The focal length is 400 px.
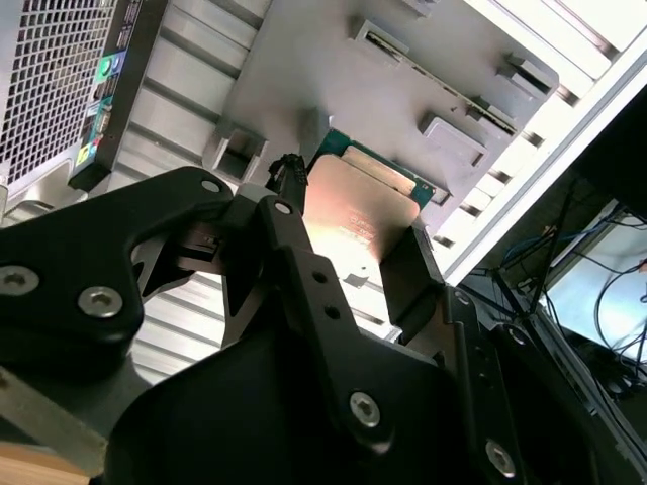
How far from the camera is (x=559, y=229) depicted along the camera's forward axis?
1.203 meters

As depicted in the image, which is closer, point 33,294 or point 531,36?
point 33,294

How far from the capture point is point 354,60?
11.71 inches

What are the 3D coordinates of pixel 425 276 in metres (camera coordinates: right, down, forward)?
(0.034, 0.012, 0.134)

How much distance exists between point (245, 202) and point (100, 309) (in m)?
0.059

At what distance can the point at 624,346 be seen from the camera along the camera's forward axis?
4.923ft

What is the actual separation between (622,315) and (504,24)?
4.982 ft

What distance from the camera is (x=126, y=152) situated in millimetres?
338

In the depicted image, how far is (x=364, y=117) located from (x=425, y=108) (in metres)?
0.048

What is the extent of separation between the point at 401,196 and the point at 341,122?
0.192 m

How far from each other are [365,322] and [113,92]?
1.072 ft

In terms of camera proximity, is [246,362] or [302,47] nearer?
[246,362]

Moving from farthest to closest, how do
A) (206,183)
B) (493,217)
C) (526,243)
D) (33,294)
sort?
(526,243) → (493,217) → (206,183) → (33,294)

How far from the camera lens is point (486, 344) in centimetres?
10.1

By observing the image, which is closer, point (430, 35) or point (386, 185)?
point (386, 185)

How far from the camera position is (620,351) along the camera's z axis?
151.4 cm

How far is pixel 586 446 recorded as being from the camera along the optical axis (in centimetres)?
8.4

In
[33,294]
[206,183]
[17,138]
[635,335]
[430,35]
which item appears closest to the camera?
[33,294]

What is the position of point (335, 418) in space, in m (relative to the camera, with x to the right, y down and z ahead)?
(0.002, 0.028, 0.061)

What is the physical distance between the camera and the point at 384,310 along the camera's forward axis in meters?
0.439

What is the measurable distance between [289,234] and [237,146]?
236 millimetres

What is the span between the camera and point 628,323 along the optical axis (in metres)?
1.431

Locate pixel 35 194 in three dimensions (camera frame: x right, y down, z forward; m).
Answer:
(-0.185, -0.029, 0.256)
